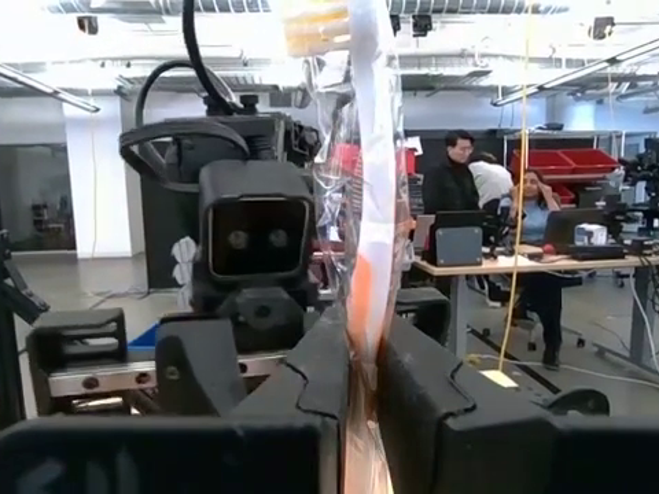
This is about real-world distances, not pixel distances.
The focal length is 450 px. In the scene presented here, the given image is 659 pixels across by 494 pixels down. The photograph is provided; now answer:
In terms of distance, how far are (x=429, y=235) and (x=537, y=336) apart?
1.473 meters

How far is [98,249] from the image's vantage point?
509.5cm

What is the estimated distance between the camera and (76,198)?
4.999 meters

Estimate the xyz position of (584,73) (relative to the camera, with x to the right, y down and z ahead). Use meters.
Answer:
(2.656, -1.814, 4.714)

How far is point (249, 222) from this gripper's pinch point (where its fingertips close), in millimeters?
98

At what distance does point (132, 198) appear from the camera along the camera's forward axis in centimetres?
508.9

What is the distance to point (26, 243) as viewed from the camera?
4.993 metres

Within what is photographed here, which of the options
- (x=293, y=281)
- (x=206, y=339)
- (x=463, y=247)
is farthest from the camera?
(x=463, y=247)

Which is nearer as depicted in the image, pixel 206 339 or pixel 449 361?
pixel 449 361

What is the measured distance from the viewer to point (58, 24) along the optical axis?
4019 millimetres

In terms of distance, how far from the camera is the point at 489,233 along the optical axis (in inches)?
99.97

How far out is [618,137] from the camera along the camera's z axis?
192.03 inches

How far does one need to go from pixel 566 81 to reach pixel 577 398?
5.157 metres

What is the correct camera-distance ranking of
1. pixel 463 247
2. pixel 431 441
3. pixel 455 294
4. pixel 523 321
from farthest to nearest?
1. pixel 523 321
2. pixel 455 294
3. pixel 463 247
4. pixel 431 441

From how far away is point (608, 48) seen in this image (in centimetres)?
455.6

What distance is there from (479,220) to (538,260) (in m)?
0.436

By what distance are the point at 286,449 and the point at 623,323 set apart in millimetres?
4024

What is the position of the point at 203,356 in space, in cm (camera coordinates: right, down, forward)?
(-4.7, 4.1, 16.5)

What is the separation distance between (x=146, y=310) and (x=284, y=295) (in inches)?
153.87

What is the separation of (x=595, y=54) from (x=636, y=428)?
5.636 meters

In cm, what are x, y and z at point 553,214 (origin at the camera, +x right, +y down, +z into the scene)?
(133.1, -19.1, 268.2)

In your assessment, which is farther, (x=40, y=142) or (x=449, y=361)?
(x=40, y=142)

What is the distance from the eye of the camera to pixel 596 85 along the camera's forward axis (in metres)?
4.892

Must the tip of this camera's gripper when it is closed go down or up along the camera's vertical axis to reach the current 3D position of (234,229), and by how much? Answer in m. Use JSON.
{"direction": "up", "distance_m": 0.026}

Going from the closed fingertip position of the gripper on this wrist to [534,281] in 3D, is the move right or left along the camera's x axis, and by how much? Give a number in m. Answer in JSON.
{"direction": "right", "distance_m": 1.252}

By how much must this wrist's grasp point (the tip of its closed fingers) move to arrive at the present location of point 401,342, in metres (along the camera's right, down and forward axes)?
(0.008, -0.001, -0.026)

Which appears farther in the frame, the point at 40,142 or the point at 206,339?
the point at 40,142
